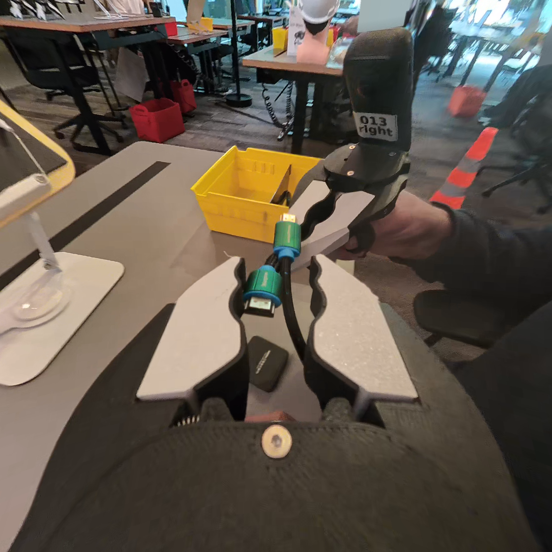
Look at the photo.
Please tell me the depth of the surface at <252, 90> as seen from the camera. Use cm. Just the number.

397.0

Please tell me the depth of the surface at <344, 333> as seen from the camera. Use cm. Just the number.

7.8

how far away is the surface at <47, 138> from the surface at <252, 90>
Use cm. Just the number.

463.6

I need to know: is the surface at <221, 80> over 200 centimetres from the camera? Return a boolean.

true

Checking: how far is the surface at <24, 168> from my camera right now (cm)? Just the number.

31.3

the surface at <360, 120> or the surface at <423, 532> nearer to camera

surface at <423, 532>

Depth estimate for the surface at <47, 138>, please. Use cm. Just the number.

34.8

